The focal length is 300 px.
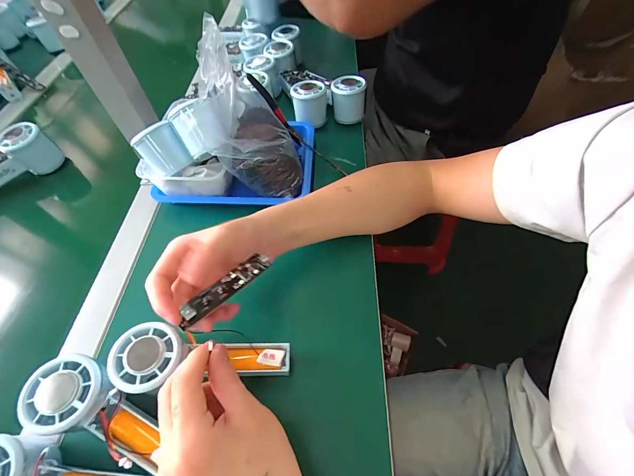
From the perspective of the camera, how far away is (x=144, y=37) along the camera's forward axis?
140.5 centimetres

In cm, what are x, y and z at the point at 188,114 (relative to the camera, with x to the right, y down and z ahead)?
(-12.5, -12.0, 29.3)

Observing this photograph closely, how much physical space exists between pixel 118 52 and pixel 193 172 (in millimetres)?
154

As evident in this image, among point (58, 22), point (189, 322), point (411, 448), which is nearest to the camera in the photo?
point (189, 322)

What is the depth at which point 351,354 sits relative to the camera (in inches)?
12.54

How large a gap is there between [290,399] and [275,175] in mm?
251

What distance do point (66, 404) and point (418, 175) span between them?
1.345ft

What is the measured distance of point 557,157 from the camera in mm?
272

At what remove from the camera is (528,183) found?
29.4cm

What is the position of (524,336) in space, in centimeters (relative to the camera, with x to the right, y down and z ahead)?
(64.8, 30.7, 94.2)

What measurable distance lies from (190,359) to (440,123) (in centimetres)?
63.0

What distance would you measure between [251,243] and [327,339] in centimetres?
13.4

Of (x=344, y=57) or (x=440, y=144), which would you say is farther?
(x=344, y=57)

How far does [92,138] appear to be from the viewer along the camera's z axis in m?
0.49

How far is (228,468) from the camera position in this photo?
0.19 m

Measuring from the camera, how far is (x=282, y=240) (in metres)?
0.32

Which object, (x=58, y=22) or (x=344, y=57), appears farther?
(x=344, y=57)

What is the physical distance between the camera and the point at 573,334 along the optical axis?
0.961 ft

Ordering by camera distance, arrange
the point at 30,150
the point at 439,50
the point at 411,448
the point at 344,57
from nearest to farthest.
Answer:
the point at 411,448 → the point at 30,150 → the point at 439,50 → the point at 344,57

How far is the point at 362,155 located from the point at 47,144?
484mm

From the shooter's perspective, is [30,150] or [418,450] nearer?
[418,450]

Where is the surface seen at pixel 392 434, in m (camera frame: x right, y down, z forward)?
(0.101, 0.263, 0.405)

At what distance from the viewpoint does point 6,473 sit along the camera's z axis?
21.8 centimetres
